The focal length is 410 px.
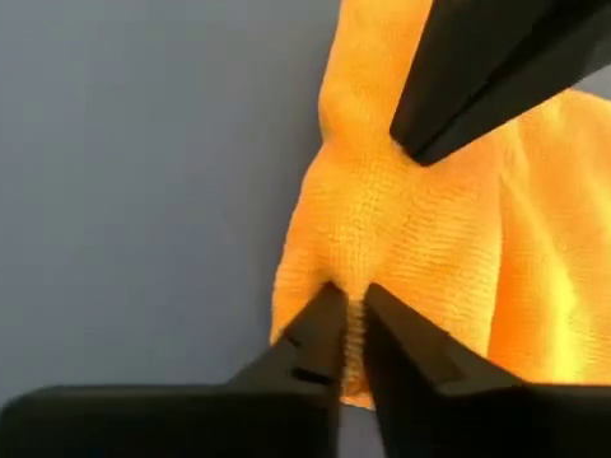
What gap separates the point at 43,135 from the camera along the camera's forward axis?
14.4 cm

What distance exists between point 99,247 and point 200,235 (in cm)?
3.2

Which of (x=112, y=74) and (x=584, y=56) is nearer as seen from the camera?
(x=584, y=56)

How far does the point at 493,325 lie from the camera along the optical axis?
135 millimetres

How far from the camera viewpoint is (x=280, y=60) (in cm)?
17.8

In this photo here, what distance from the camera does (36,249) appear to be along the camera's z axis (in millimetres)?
129

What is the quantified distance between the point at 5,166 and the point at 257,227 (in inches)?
3.34

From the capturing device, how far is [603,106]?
16.7 centimetres

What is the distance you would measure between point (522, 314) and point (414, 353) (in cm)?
8.5

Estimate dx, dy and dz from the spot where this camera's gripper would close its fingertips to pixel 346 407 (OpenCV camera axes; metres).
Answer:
(0.000, 0.036, 0.020)

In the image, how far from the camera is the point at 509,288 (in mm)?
138

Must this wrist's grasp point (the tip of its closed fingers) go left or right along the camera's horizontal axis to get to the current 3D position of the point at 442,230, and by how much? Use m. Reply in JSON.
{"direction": "right", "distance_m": 0.027}

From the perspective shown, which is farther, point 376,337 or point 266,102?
point 266,102

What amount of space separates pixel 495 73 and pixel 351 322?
0.228 ft

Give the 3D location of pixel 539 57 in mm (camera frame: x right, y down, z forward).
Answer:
(54, -40, 95)

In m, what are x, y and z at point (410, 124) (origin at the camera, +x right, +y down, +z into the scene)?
(0.028, -0.028, 0.111)

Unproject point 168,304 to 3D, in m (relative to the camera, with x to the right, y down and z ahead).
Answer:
(-0.043, 0.024, 0.132)

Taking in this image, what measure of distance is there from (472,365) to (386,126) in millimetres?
78

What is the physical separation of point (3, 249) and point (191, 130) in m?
0.07

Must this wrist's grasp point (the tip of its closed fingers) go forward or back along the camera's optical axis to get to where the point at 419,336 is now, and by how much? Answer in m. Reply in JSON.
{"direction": "back", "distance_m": 0.035}

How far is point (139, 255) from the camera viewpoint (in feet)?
0.45

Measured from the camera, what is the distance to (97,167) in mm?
144

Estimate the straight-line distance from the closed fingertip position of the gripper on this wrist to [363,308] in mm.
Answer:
8

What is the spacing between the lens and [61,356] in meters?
0.12
